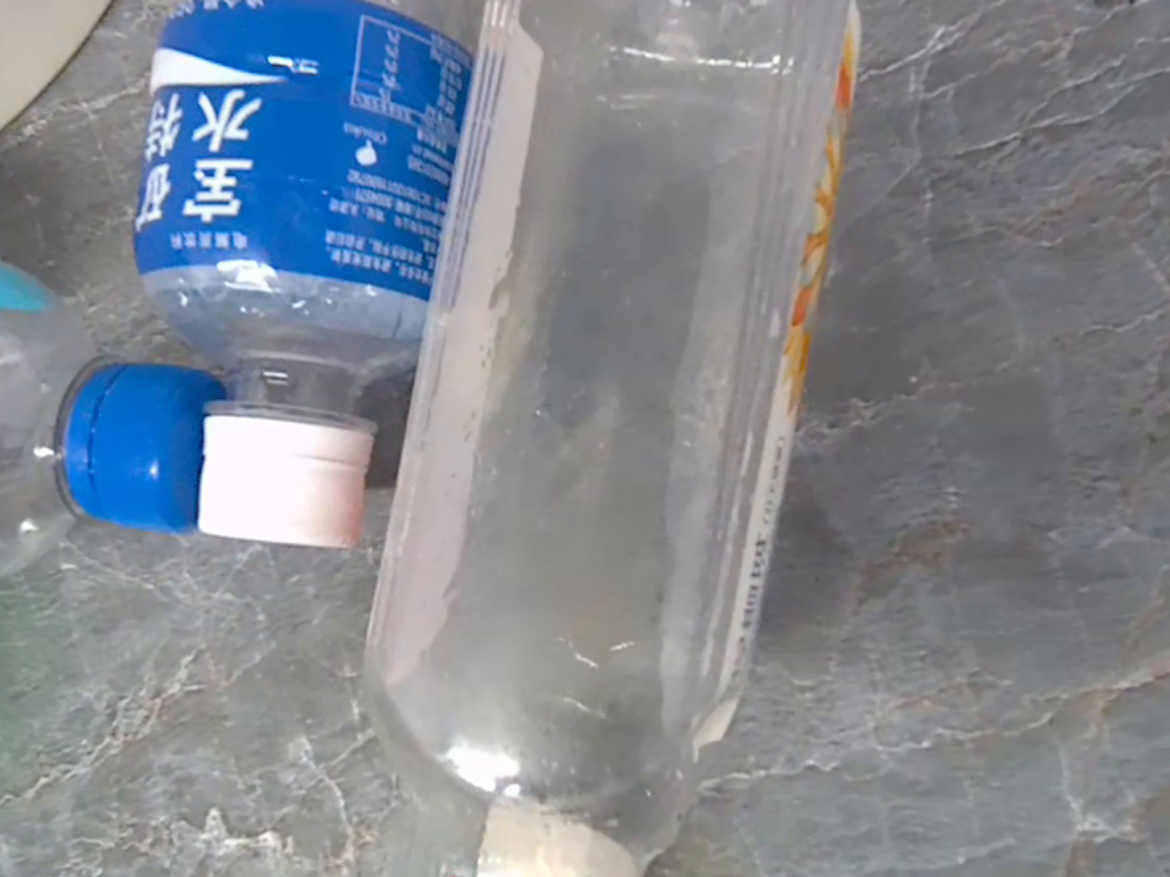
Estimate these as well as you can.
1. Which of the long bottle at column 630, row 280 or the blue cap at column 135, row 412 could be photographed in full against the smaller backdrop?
the blue cap
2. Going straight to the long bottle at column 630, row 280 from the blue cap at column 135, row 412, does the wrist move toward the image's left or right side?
right
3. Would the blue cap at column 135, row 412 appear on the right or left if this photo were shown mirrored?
right
